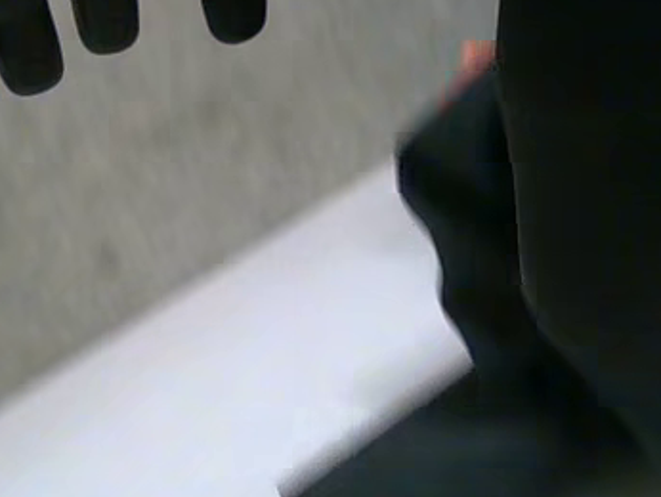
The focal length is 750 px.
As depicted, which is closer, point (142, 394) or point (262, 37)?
point (142, 394)

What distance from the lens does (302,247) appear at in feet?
2.442

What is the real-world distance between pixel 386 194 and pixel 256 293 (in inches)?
8.83

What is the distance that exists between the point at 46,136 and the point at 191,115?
0.546 feet

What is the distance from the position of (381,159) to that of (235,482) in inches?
26.16

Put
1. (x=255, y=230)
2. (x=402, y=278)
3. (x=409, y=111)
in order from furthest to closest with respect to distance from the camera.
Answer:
(x=409, y=111) → (x=255, y=230) → (x=402, y=278)

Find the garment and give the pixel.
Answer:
[652, 178]

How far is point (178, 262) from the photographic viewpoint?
0.779 metres

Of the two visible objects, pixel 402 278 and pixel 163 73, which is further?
pixel 163 73

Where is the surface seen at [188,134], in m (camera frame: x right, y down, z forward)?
(-0.153, -0.122, 0.793)

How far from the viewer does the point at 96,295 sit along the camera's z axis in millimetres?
715

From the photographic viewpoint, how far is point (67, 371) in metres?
0.660

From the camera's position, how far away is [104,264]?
72.2 centimetres

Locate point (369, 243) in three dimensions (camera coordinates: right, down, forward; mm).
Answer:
(32, -4, 666)

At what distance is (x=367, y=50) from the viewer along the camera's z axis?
3.206 feet

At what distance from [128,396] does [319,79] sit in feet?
1.682

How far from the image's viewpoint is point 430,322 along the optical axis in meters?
0.465

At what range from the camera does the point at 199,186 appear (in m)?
0.799
